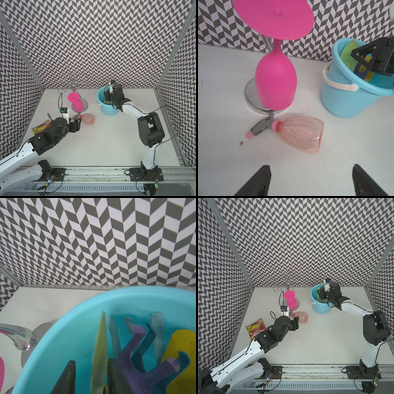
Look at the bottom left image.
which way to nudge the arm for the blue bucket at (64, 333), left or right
left

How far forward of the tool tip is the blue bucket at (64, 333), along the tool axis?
37 millimeters

